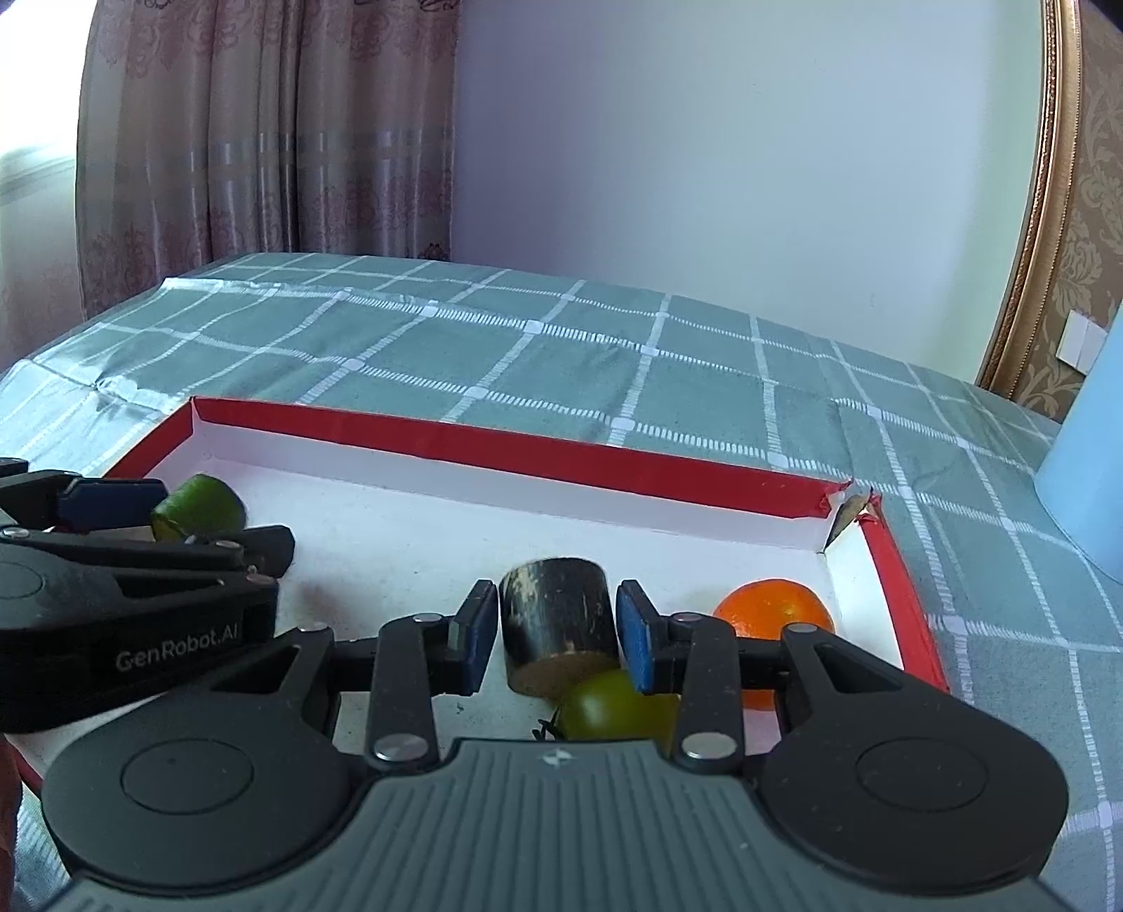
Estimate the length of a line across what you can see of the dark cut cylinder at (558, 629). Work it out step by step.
Physical size ≈ 3.5 cm
Endpoints: (550, 558), (566, 692)
Size in pixels = √((566 - 550)² + (692 - 558)²) = 135 px
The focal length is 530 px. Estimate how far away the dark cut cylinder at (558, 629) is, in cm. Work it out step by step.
Distance = focal length × physical size / size in pixels = 530 × 3.5 / 135 = 13.7 cm
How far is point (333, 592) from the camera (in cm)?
17.4
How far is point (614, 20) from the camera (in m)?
0.764
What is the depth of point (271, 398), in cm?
28.3
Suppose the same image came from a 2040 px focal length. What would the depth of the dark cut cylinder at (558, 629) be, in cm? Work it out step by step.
Distance = focal length × physical size / size in pixels = 2040 × 3.5 / 135 = 52.9 cm
